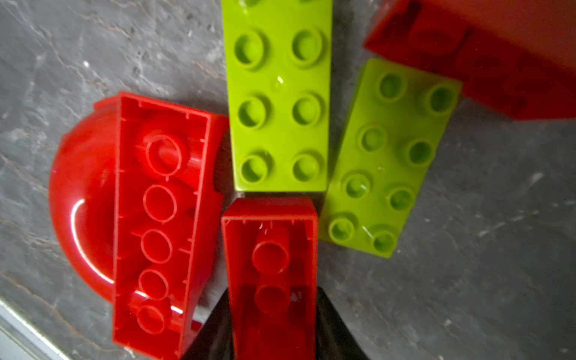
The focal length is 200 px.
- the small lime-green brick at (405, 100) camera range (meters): 0.07
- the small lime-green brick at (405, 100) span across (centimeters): 3
